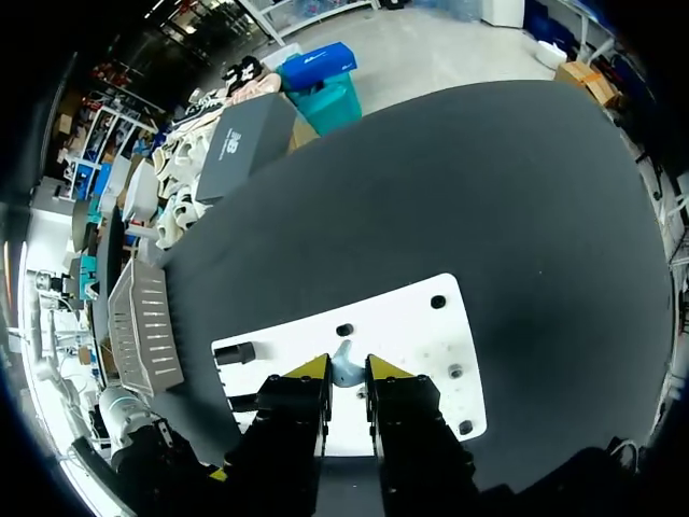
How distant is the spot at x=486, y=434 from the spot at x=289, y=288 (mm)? Around 251 mm
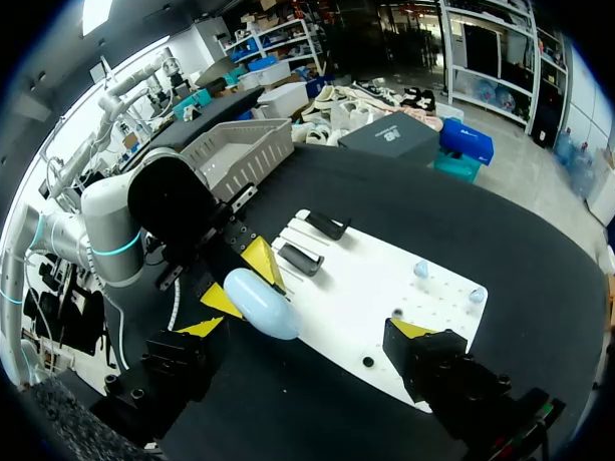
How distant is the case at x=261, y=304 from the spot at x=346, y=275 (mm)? Around 167 mm
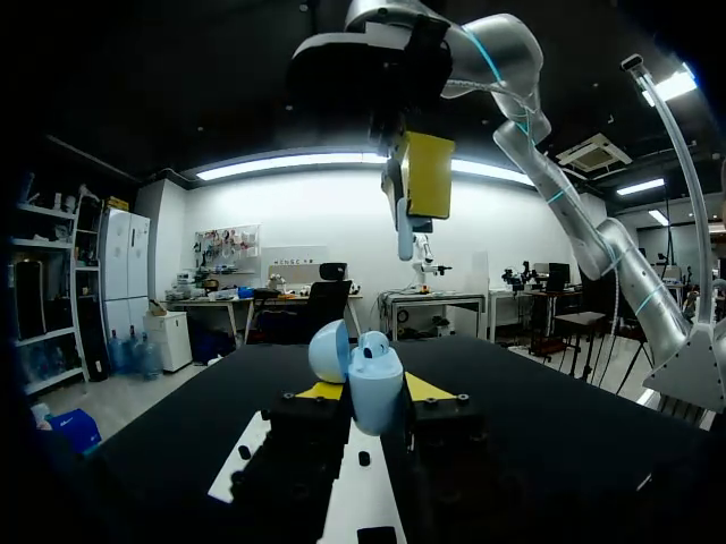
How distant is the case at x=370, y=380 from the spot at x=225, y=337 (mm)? Around 2938 mm
